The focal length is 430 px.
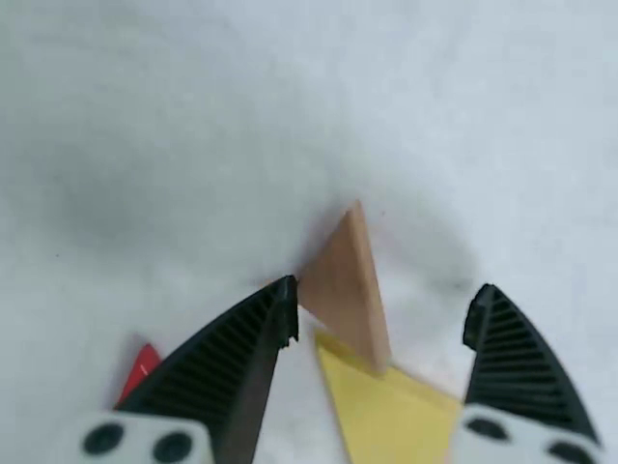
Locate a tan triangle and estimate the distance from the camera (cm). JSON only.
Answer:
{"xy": [347, 284], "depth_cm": 11.1}

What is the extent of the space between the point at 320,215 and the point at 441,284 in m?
0.039

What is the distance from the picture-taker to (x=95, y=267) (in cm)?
12.3

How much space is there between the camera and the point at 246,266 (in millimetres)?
121

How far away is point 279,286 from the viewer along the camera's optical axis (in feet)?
0.377

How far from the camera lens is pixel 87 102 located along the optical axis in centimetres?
10.5

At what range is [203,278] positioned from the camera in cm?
12.3

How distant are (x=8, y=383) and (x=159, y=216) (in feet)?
0.273

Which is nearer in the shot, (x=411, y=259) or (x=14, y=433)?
(x=411, y=259)

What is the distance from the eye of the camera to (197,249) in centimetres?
11.9

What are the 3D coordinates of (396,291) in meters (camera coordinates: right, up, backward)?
(0.022, -0.017, -0.122)

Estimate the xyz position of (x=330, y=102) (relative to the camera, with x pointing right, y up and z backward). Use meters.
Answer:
(0.003, 0.031, -0.103)

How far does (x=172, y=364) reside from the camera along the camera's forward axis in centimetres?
9.0

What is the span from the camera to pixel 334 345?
127mm

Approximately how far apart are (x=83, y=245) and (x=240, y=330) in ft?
0.177

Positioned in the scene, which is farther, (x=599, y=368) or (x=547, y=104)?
(x=599, y=368)

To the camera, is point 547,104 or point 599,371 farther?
point 599,371

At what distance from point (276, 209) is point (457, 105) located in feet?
0.166
